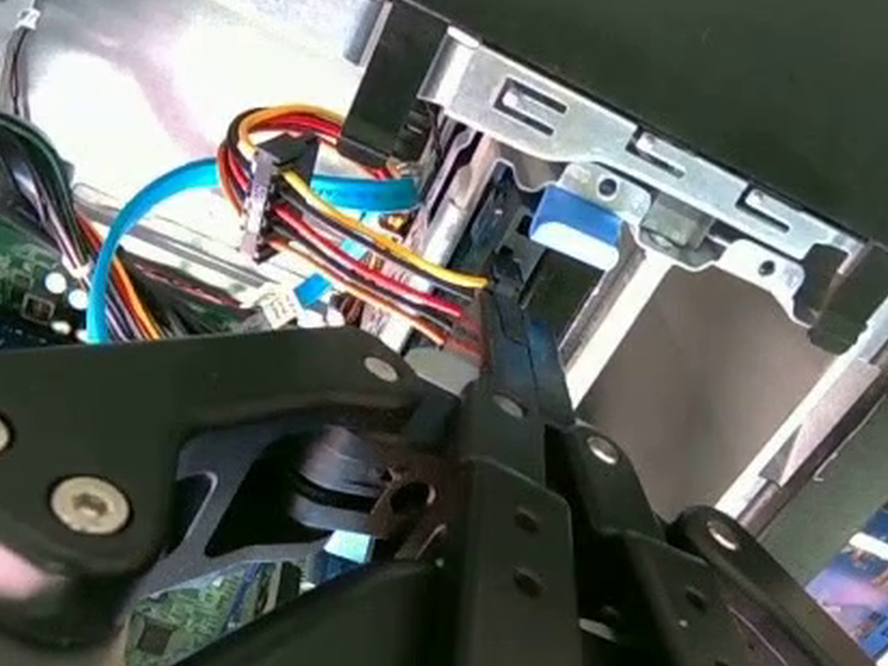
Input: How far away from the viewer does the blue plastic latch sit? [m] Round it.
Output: About 0.15 meters
